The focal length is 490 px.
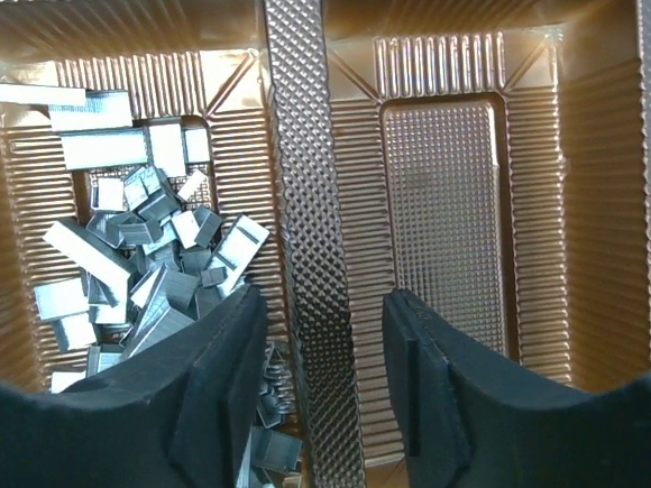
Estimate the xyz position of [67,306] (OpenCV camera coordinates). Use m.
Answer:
(-0.092, 0.022, 0.174)

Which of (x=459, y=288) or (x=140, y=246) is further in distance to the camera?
(x=459, y=288)

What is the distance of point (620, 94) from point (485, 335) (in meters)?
0.10

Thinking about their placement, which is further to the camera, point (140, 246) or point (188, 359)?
point (140, 246)

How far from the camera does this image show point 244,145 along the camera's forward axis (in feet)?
0.58

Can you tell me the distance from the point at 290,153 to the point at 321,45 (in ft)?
0.10

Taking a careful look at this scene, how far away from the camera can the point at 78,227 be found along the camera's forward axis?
16.7cm

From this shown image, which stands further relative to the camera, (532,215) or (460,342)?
(532,215)

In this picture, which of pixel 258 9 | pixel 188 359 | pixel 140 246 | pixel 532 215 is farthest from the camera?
pixel 532 215

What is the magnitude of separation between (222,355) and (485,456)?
6.0cm

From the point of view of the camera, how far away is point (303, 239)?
5.51 inches

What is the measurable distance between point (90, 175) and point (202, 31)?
0.214 ft

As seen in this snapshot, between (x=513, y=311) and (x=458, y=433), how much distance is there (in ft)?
0.41

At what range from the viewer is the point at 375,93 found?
0.18m

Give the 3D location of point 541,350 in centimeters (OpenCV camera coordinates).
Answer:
(8.8, 4.4, 19.8)

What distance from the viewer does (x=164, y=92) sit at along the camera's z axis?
0.563ft

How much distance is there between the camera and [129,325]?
0.567 ft

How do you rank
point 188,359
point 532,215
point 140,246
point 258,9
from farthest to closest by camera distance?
point 532,215 → point 140,246 → point 258,9 → point 188,359

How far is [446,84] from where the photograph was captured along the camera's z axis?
18.1 centimetres

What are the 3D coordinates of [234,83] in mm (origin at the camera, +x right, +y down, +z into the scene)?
(-33, -58, 174)

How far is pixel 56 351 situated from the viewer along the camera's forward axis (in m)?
0.18

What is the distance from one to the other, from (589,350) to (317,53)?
15.2 cm

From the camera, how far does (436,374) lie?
0.10 meters
